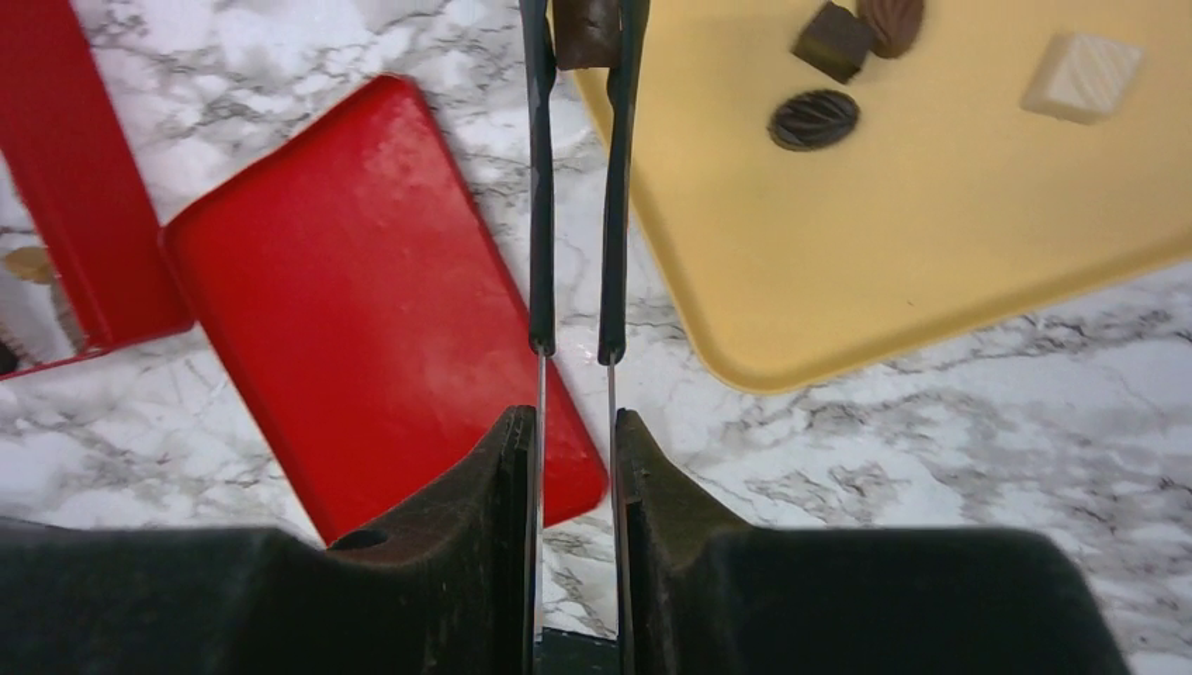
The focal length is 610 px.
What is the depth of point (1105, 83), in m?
0.215
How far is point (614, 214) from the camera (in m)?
0.146
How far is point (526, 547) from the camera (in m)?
0.100
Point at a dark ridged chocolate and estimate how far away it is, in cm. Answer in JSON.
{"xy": [900, 31], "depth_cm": 22.8}
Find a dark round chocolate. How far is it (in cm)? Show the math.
Location: (813, 120)
Edges: (805, 92), (823, 147)
Apparent size = sqrt((823 - 805)^2 + (147 - 92)^2) = 58 px
Physical size: about 2.3 cm
Distance from the camera = focal length * physical size / apparent size = 610 * 2.3 / 58 = 24.2 cm
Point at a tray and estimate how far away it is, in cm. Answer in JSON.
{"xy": [855, 249], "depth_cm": 26.6}
